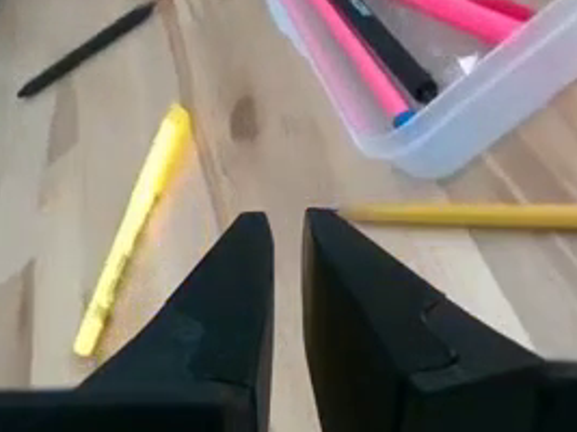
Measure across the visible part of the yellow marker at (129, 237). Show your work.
Real size ≈ 13.4 cm
Edges: (80, 356), (183, 108)
Size in pixels = √((183 − 80)² + (356 − 108)²) = 269 px
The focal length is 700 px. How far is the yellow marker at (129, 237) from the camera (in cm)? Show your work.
Depth = focal length × real size ÷ size in pixels = 700 × 13.4 ÷ 269 = 34.9 cm
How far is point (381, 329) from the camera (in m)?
0.066
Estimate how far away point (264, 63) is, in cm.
35.9
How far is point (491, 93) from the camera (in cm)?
21.6
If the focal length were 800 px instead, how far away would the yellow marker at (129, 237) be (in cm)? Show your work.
Depth = focal length × real size ÷ size in pixels = 800 × 13.4 ÷ 269 = 39.9 cm
